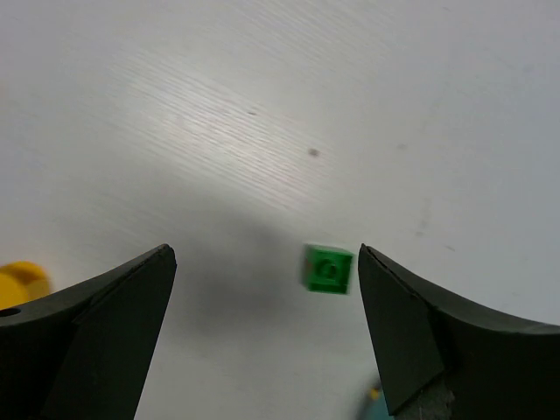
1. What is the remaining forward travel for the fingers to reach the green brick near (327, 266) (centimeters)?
about 5.0 centimeters
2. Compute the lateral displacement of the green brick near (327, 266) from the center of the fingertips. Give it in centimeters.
4.1 centimeters to the right
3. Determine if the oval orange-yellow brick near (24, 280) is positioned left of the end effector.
yep
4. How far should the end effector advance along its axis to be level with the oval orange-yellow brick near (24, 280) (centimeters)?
about 2.3 centimeters
